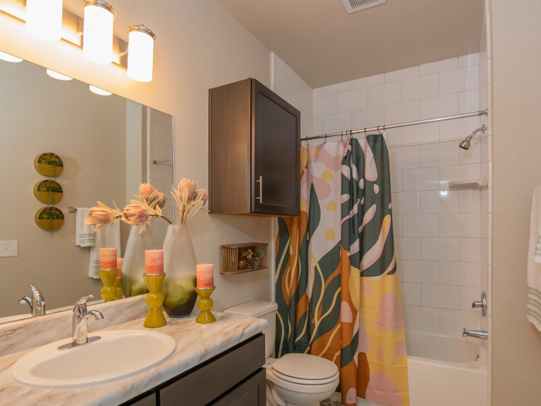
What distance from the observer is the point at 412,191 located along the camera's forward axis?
111 inches

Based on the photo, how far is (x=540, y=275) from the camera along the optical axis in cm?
135

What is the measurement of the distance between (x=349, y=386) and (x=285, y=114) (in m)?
1.82

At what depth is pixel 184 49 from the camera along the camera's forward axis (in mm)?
1835

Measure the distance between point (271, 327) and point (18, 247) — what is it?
147cm

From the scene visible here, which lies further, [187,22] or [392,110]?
[392,110]

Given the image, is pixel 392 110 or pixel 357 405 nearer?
pixel 357 405

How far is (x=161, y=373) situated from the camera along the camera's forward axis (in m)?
0.95

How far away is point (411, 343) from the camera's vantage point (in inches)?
108

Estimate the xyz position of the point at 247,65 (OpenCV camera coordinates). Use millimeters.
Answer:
(-158, -946, 2359)

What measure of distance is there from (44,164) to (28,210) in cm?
17

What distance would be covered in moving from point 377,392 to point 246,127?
1.87 meters

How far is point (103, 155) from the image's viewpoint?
143 cm

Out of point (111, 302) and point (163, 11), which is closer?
point (111, 302)

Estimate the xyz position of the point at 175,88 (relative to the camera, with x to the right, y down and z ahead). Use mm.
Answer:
(-489, -592, 1776)

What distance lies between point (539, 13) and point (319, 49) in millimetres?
1357

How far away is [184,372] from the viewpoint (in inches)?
41.6

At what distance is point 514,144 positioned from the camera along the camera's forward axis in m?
1.62

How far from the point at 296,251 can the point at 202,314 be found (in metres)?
1.18

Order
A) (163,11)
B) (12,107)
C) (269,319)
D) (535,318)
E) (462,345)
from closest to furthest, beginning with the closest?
1. (12,107)
2. (535,318)
3. (163,11)
4. (269,319)
5. (462,345)

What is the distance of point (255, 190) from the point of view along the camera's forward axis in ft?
6.05

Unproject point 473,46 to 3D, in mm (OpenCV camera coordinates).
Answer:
(1516, -1166, 2499)

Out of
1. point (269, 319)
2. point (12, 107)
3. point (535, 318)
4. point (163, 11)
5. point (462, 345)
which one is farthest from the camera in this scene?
point (462, 345)
